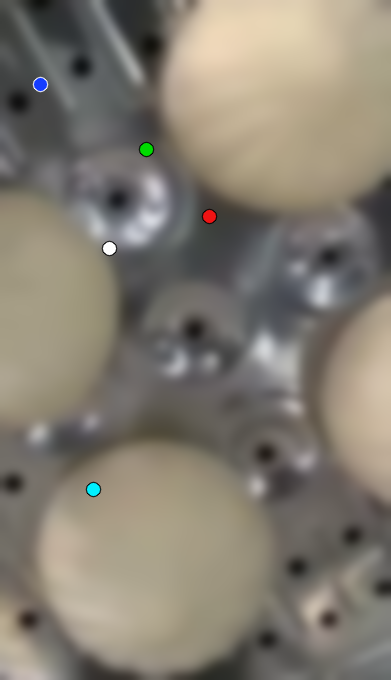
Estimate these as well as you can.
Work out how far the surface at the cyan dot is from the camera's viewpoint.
246 mm
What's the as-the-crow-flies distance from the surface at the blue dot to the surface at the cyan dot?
128 mm
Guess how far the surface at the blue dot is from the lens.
230 mm
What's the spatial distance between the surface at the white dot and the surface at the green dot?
34 mm
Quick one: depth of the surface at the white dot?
248 mm
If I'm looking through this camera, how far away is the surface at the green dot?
241 mm
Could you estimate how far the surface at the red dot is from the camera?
252 mm
